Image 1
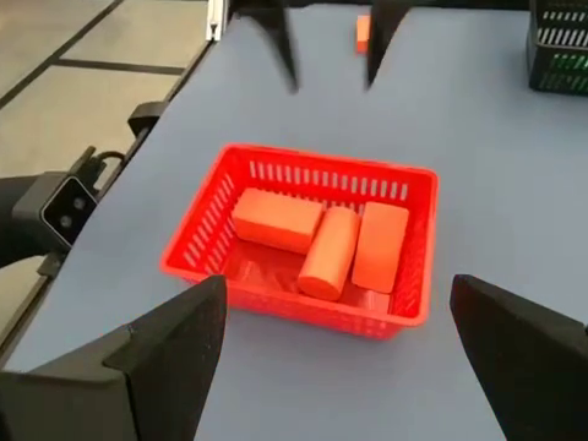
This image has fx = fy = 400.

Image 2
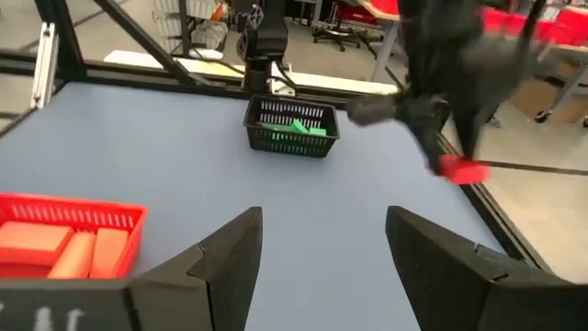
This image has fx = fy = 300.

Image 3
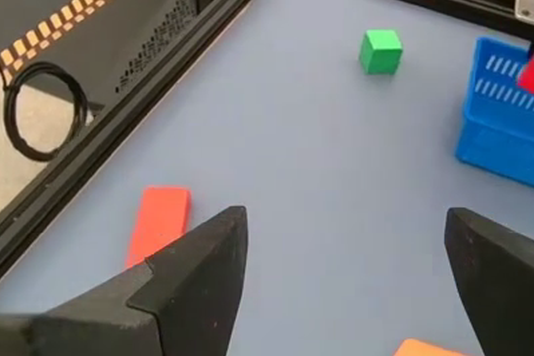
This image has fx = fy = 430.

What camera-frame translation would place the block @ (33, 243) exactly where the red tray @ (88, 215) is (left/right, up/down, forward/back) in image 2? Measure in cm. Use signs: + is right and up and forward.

+3.5, +2.1, +2.3

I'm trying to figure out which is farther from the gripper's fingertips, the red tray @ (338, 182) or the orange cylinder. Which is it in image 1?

red tray

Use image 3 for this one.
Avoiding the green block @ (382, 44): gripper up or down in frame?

down

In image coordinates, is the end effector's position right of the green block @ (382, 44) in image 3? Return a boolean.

False

